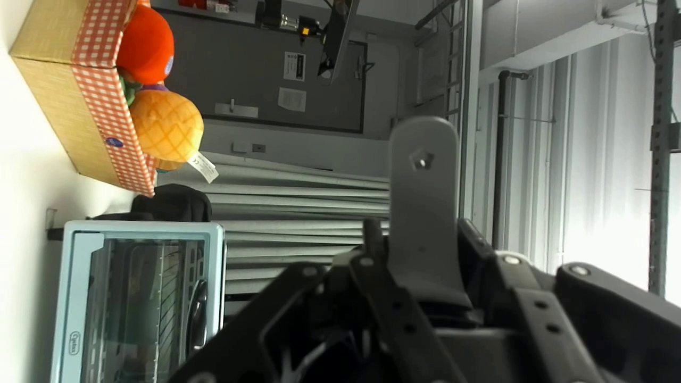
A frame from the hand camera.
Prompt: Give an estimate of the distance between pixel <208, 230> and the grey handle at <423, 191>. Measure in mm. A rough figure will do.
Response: 435

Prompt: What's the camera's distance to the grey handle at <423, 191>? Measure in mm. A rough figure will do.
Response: 149

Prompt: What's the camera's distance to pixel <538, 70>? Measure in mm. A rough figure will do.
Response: 2924

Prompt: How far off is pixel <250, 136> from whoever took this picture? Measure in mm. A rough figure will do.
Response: 3869

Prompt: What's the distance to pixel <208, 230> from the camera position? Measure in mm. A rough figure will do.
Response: 526

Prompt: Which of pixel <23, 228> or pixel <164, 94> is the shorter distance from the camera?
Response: pixel <23, 228>

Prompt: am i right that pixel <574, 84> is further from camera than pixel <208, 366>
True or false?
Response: True

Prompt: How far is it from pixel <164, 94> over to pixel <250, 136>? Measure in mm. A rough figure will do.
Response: 3491

